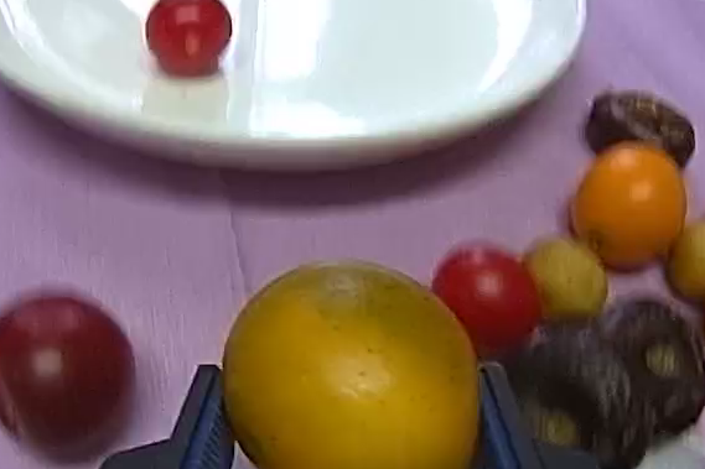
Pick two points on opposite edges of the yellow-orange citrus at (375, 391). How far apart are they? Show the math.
Actual size ≈ 3.7 cm
Opposite edges: (224, 391), (478, 391)
Size in the image = 478 - 224 = 254 px
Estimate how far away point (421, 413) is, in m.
0.10
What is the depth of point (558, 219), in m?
0.25
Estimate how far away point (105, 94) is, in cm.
25.0
